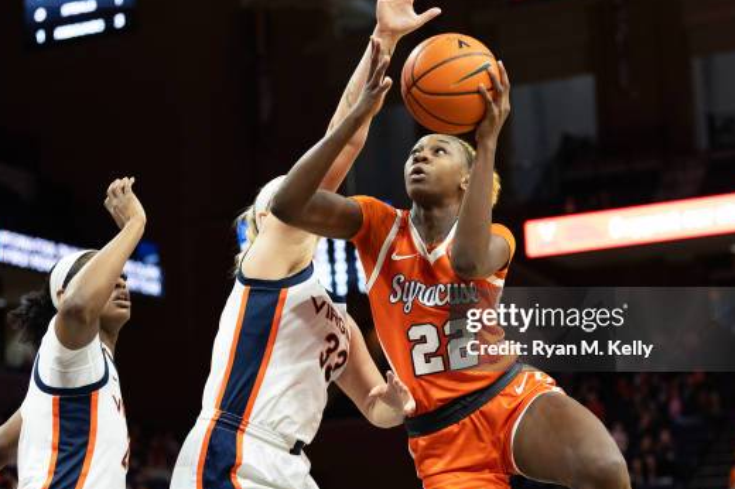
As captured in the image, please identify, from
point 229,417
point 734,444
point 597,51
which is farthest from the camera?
point 597,51

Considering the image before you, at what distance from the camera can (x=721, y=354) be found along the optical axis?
19.7 ft

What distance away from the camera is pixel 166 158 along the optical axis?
69.9ft

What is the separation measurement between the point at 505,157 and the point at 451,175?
17.0 metres

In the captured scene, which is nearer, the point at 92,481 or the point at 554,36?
the point at 92,481

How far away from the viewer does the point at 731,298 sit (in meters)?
6.16

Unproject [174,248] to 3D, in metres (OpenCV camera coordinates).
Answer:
(-3.22, 0.06, 21.40)

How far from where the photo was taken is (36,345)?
5164mm

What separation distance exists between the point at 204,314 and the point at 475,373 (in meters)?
17.1

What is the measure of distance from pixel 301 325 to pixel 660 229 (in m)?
13.7

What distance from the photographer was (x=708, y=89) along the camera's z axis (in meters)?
21.3

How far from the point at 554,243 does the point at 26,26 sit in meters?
8.37

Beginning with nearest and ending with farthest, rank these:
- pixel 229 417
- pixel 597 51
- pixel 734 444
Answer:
pixel 229 417
pixel 734 444
pixel 597 51

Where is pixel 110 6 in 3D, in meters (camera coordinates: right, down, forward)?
(-2.30, -2.13, 11.47)

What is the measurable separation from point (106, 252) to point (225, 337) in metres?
0.50

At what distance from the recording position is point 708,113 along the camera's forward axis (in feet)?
68.5

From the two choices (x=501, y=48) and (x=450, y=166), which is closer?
(x=450, y=166)

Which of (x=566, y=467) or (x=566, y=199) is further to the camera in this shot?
(x=566, y=199)

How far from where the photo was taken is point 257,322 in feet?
13.7

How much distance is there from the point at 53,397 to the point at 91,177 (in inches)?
706

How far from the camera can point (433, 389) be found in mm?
4551

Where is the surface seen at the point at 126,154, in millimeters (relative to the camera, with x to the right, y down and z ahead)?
(-4049, -1508, 21564)

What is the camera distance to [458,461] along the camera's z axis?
4.53m
